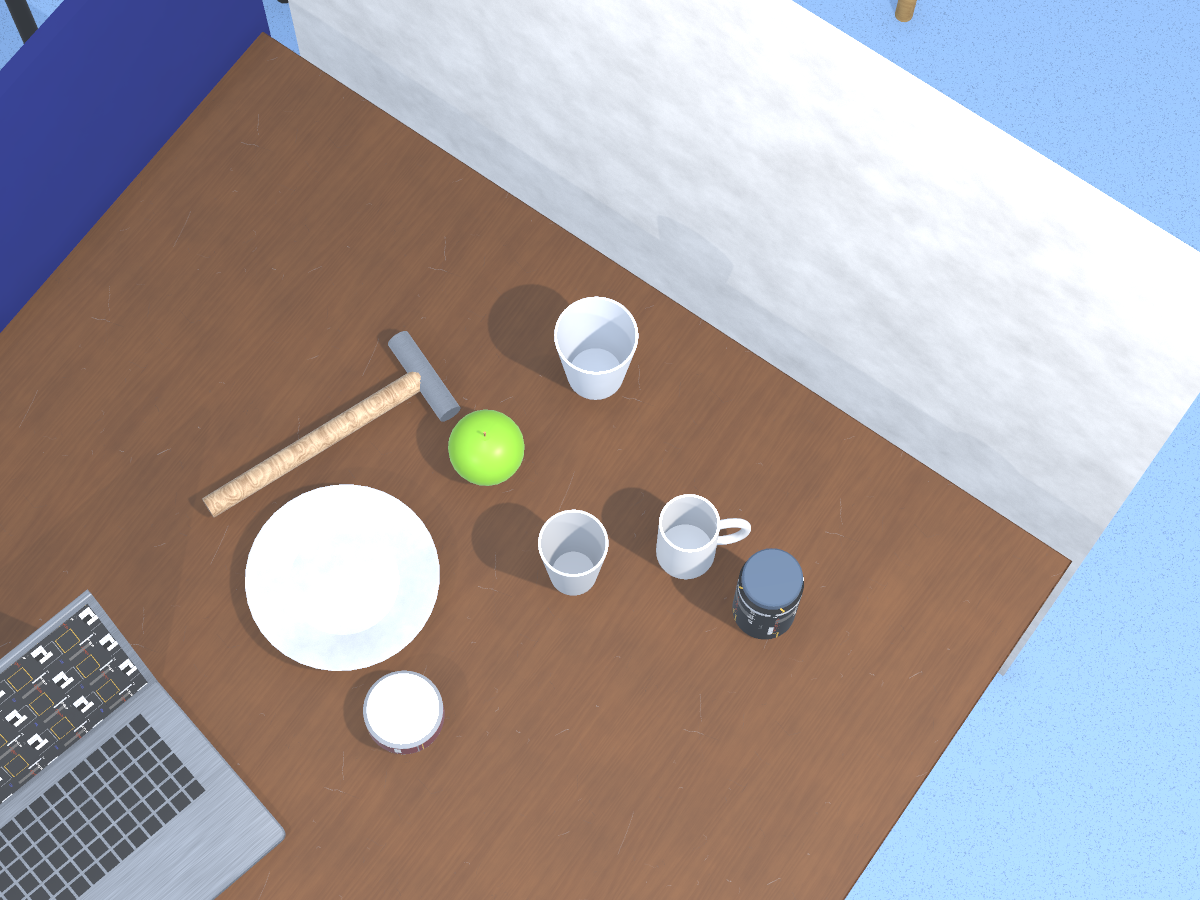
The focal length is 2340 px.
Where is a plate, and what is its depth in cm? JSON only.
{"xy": [342, 577], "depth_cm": 256.4}
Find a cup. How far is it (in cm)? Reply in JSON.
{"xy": [596, 345], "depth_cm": 265.3}
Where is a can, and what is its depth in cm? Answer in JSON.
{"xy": [403, 712], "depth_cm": 248.2}
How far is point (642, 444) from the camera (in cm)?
262.5
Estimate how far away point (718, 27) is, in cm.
223.5
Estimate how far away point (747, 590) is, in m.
2.436
